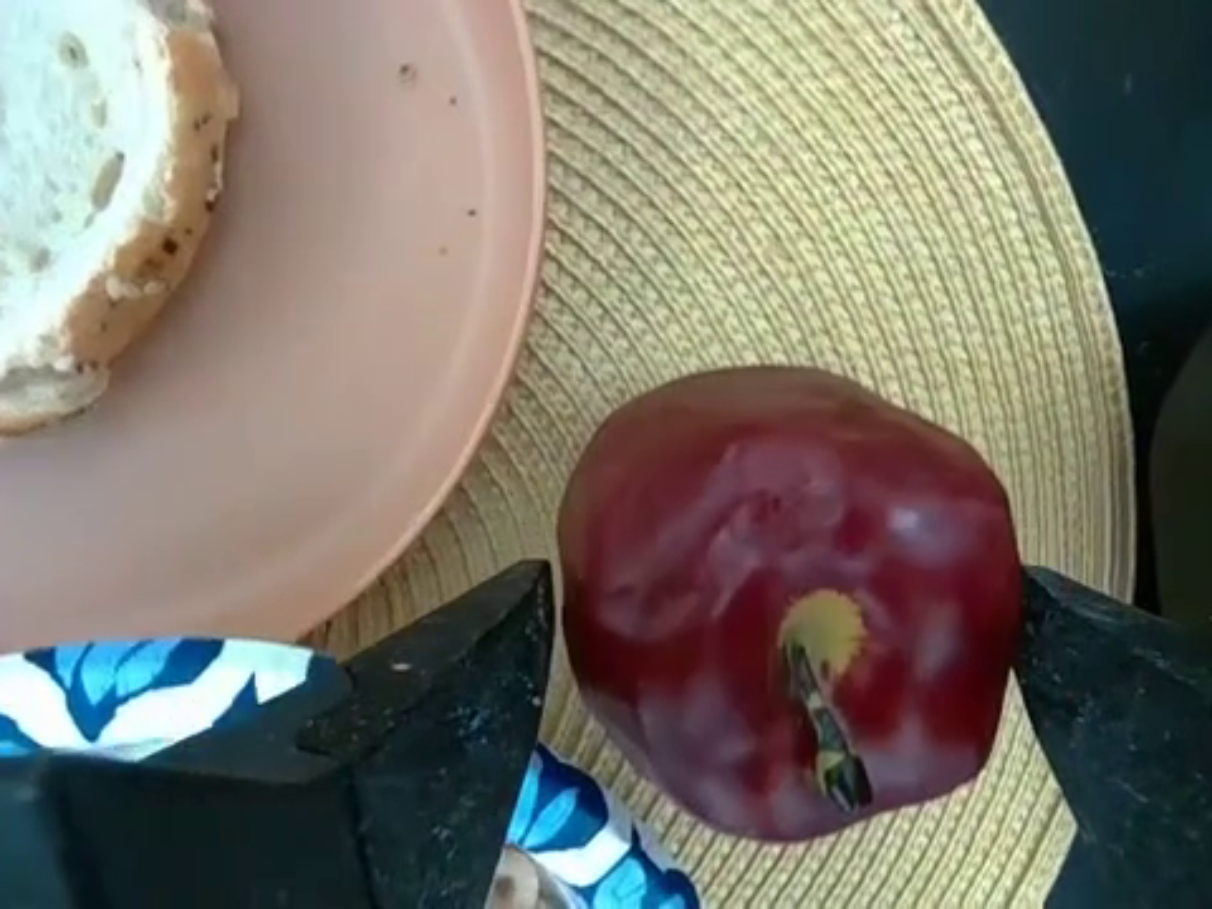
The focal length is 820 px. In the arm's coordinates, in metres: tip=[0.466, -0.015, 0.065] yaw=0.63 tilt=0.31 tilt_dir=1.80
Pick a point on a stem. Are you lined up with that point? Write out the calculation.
Stem: pixel (839, 768)
Where the gripper would land: (792, 595)
Offset right in the picture: about -0.001 m
Offset up in the picture: about -0.013 m
Picture right, in the arm's axes = (cos(yaw), sin(yaw)) = (cos(0.63), sin(0.63)) = (0.808, 0.589)
Picture up, in the arm's axes = (-sin(yaw), cos(yaw)) = (-0.589, 0.808)
Move = offset right * picture right + offset up * picture up = -0.001 * (0.808, 0.589) + (-0.013) * (-0.589, 0.808) = (0.007, -0.011) m
New position = tip + move = (0.466, -0.015) + (0.007, -0.011) = (0.473, -0.026) m
Distance to move = sqrt(0.007^2 + (-0.011)^2) = 0.013 m
Lined up (within 0.02 m)? 0.013 < 0.02, so yes
